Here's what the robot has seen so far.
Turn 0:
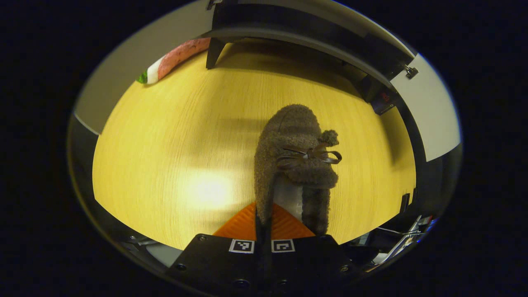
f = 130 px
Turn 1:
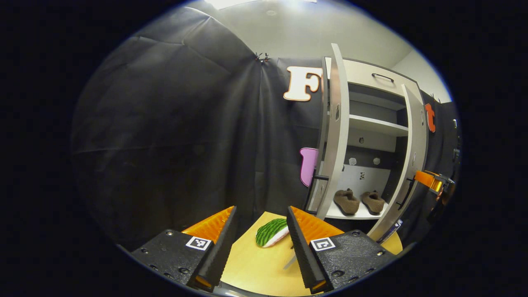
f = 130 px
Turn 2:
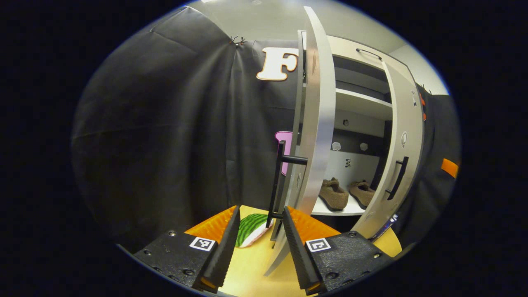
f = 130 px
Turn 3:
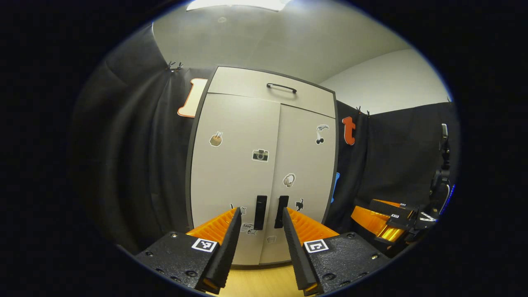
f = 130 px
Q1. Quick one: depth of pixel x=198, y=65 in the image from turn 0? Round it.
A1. About 22 centimeters.

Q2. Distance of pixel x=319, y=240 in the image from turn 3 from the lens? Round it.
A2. About 6 centimeters.

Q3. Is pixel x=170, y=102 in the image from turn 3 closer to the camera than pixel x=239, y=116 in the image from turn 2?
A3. Yes.

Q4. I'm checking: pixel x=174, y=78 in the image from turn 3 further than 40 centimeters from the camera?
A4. No.

